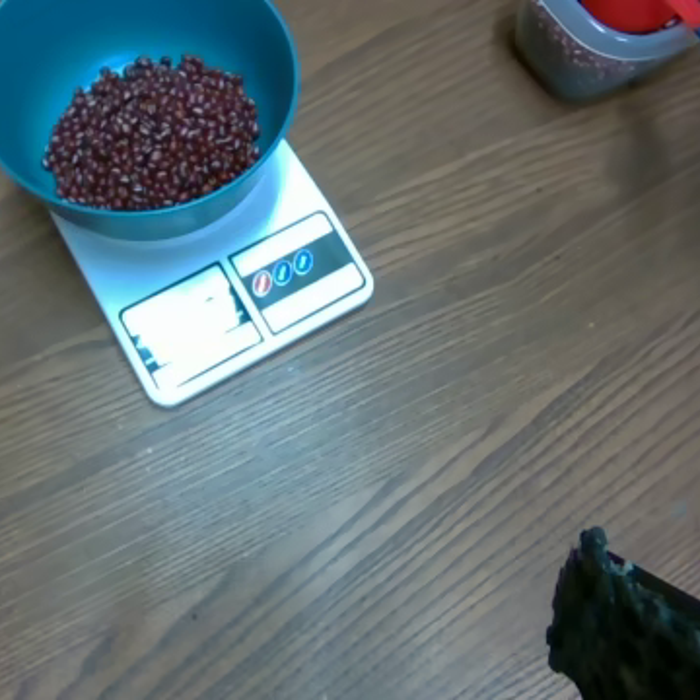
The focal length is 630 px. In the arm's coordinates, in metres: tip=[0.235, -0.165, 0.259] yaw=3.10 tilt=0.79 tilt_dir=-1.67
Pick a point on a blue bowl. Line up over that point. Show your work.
Blue bowl: pixel (47, 39)
Going straight down, the gripper lands at: (237, 568)
Offset right in the picture ~ -0.118 m
Offset up in the picture ~ 0.282 m
Picture right, in the arm's axes = (cos(yaw), sin(yaw)) = (cos(3.10), sin(3.10)) = (-0.999, 0.042)
Picture up, in the arm's axes = (-sin(yaw), cos(yaw)) = (-0.042, -0.999)
Move = offset right * picture right + offset up * picture up = -0.118 * (-0.999, 0.042) + 0.282 * (-0.042, -0.999) = (0.106, -0.287) m
New position = tip + move = (0.235, -0.165) + (0.106, -0.287) = (0.341, -0.452) m
Length of the move = sqrt(0.106**2 + (-0.287)**2) = 0.306 m
Lined up already (within 0.02 m)? 0.306 >= 0.02, so no
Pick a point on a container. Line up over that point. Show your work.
Container: pixel (584, 57)
Going straight down, the gripper lands at: (237, 568)
Offset right in the picture ~ 0.210 m
Offset up in the picture ~ 0.310 m
Picture right, in the arm's axes = (cos(yaw), sin(yaw)) = (cos(3.10), sin(3.10)) = (-0.999, 0.042)
Picture up, in the arm's axes = (-sin(yaw), cos(yaw)) = (-0.042, -0.999)
Move = offset right * picture right + offset up * picture up = 0.210 * (-0.999, 0.042) + 0.310 * (-0.042, -0.999) = (-0.223, -0.301) m
New position = tip + move = (0.235, -0.165) + (-0.223, -0.301) = (0.012, -0.466) m
Length of the move = sqrt((-0.223)**2 + (-0.301)**2) = 0.375 m
Lined up already (within 0.02 m)? 0.375 >= 0.02, so no
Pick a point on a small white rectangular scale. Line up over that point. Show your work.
Small white rectangular scale: pixel (212, 294)
Going straight down, the gripper lands at: (237, 568)
Offset right in the picture ~ -0.019 m
Offset up in the picture ~ 0.153 m
Picture right, in the arm's axes = (cos(yaw), sin(yaw)) = (cos(3.10), sin(3.10)) = (-0.999, 0.042)
Picture up, in the arm's axes = (-sin(yaw), cos(yaw)) = (-0.042, -0.999)
Move = offset right * picture right + offset up * picture up = -0.019 * (-0.999, 0.042) + 0.153 * (-0.042, -0.999) = (0.013, -0.154) m
New position = tip + move = (0.235, -0.165) + (0.013, -0.154) = (0.248, -0.319) m
Length of the move = sqrt(0.013**2 + (-0.154)**2) = 0.155 m
Lined up already (within 0.02 m)? 0.155 >= 0.02, so no
